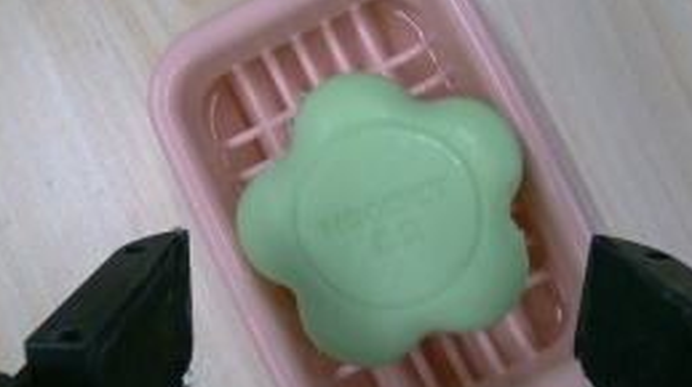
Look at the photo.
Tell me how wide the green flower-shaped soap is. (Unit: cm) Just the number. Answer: 6.0
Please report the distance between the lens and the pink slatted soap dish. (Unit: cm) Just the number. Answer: 14.9
